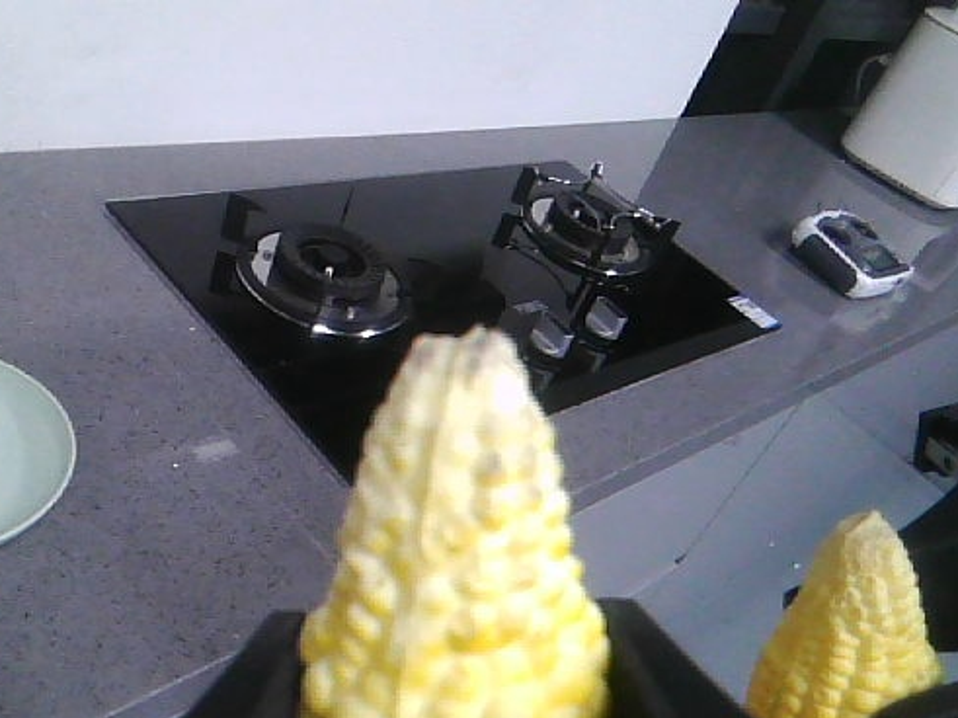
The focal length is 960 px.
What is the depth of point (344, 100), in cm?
118.2
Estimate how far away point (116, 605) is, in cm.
60.0
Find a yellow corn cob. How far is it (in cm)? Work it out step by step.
Location: (849, 652)
Edges: (754, 676), (941, 676)
Size in pixels = 941 - 754 = 187 px
Real size: about 4.1 cm
Distance = focal length * real size / size in pixels = 960 * 4.1 / 187 = 21.0 cm
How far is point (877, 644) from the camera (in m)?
0.21
